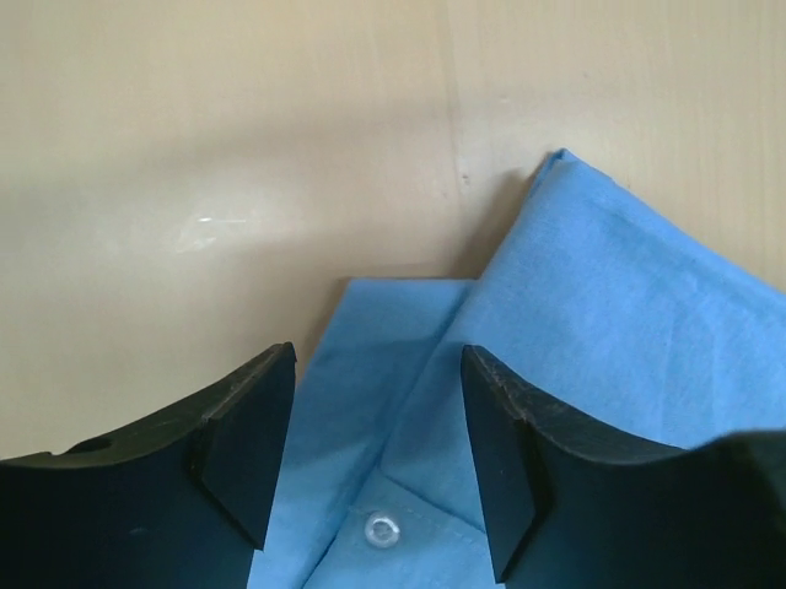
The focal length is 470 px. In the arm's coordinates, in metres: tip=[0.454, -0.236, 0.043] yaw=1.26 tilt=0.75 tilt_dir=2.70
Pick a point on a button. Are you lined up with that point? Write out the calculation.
Button: at (385, 529)
Spot straight below the gripper: (374, 347)
Offset right in the image ~ 0.001 m
Offset up in the image ~ -0.059 m
Image right, in the arm's axes = (cos(yaw), sin(yaw)) = (cos(1.26), sin(1.26)) = (0.306, 0.952)
Image up, in the arm's axes = (-sin(yaw), cos(yaw)) = (-0.952, 0.306)
Move = offset right * image right + offset up * image up = 0.001 * (0.306, 0.952) + (-0.059) * (-0.952, 0.306) = (0.056, -0.017) m
New position = tip + move = (0.454, -0.236) + (0.056, -0.017) = (0.510, -0.253) m
Distance to move = sqrt(0.056**2 + (-0.017)**2) = 0.059 m
Lined up (within 0.02 m)? 0.059 >= 0.02, so no
